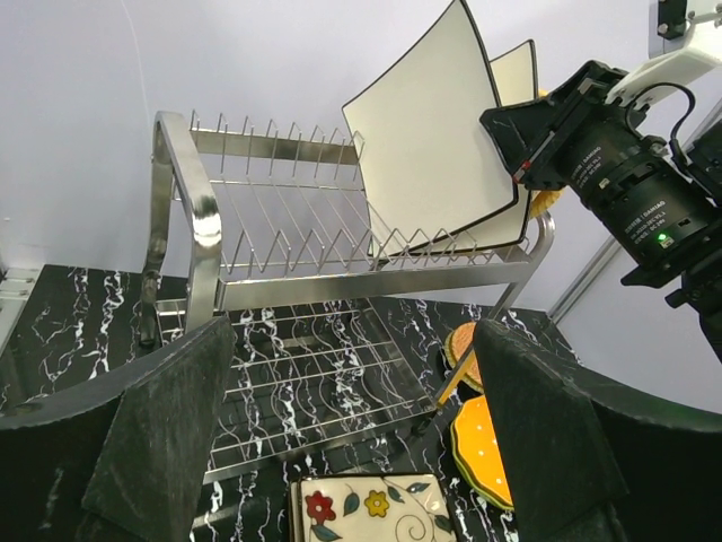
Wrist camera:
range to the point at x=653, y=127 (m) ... 0.83
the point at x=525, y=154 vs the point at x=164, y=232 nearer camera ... point at x=525, y=154
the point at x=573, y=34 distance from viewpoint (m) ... 0.68
